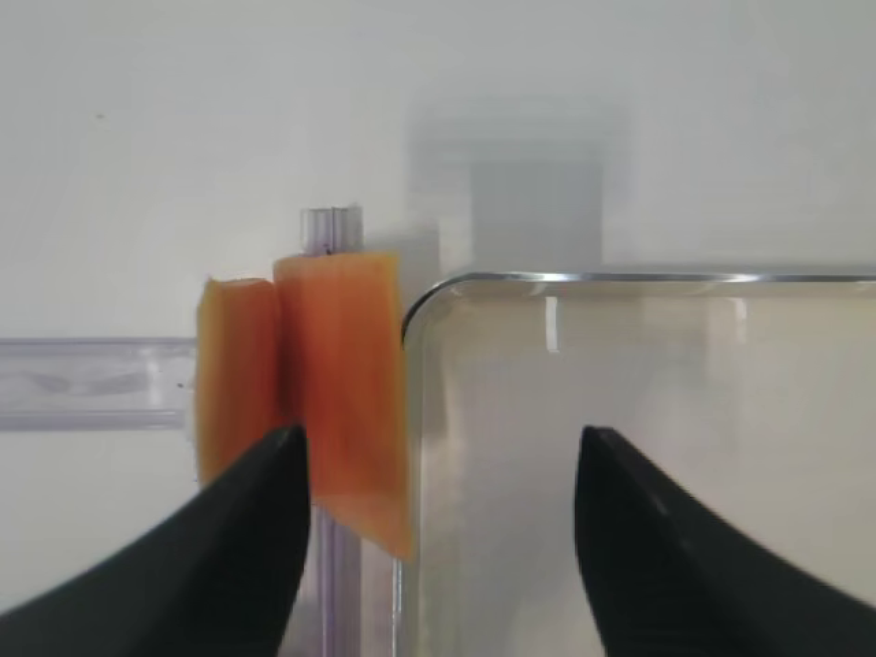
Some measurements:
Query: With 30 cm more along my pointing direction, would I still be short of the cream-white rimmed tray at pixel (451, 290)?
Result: nope
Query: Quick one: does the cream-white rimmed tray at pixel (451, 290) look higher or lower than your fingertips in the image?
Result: higher
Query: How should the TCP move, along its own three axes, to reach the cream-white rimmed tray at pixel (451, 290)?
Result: right 0.5 cm / down 2.2 cm / forward 14.1 cm
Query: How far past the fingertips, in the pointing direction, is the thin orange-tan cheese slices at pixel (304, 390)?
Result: around 9.0 cm
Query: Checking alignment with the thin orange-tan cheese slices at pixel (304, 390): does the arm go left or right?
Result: left
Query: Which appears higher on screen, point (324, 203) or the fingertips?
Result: point (324, 203)
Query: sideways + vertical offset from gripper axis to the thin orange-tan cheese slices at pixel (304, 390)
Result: left 4.4 cm / down 3.8 cm
